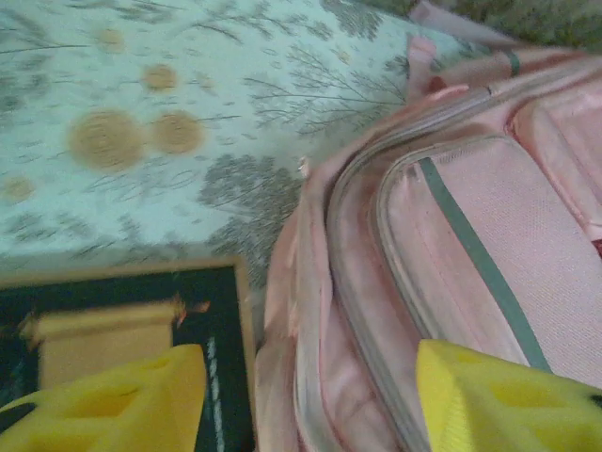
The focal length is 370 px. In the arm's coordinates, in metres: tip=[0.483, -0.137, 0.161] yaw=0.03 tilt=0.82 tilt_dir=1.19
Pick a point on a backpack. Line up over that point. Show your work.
Backpack: pixel (450, 228)
Going straight down, the gripper lands at: (224, 347)
Error right in the picture ≈ 0.120 m
Error up in the picture ≈ 0.064 m
Picture right, in the arm's axes = (cos(yaw), sin(yaw)) = (cos(0.03), sin(0.03)) = (1.000, 0.030)
Picture up, in the arm's axes = (-sin(yaw), cos(yaw)) = (-0.030, 1.000)
Move = error right * picture right + error up * picture up = 0.120 * (1.000, 0.030) + 0.064 * (-0.030, 1.000) = (0.118, 0.068) m
Target = tip + move = (0.483, -0.137) + (0.118, 0.068) = (0.601, -0.069) m
Distance to move = sqrt(0.118^2 + 0.068^2) = 0.136 m
Lined up before moving (within 0.02 m)? 0.136 >= 0.02, so no
